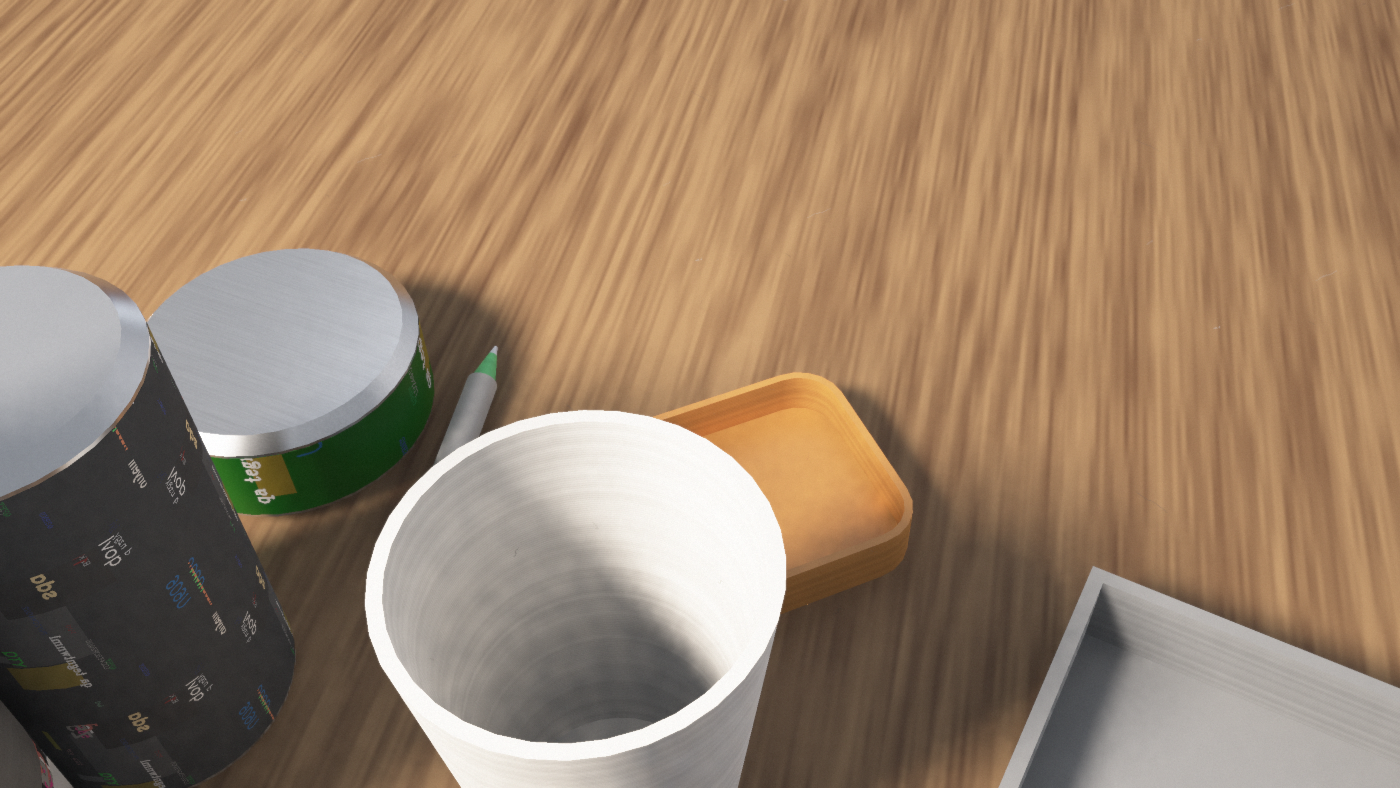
[INFO] shallower of the can @ (298, 375) and the surface at (1103, 40): can @ (298, 375)
[INFO] the surface at (679, 640) or the surface at (811, 449) in front: surface at (679, 640)
[INFO] direct distance the cup @ (581, 605)–the surface at (201, 419) (millimeters): 132
[INFO] the surface at (201, 419) range from camera (millimeters): 355
[INFO] the cup @ (581, 605) distance from viewpoint (millimeters): 296
[INFO] camera-to-surface at (4, 314) distance (millimeters): 258
[INFO] camera depth of the surface at (154, 301) (millimeters): 440
